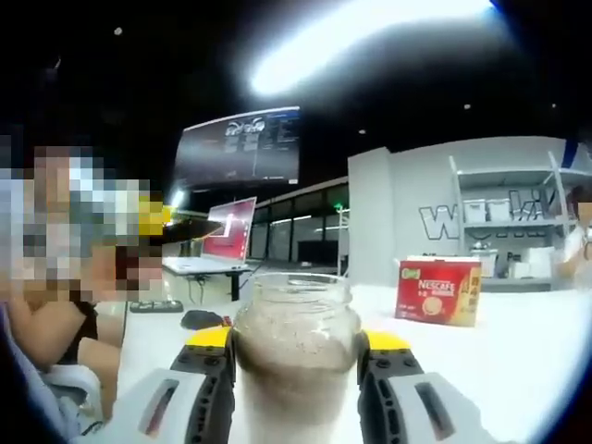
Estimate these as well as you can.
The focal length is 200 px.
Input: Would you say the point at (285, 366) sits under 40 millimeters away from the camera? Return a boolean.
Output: False
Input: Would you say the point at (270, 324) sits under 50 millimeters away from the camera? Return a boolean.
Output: False
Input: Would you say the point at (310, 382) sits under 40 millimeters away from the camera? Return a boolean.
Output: False
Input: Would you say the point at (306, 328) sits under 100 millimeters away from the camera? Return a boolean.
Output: True
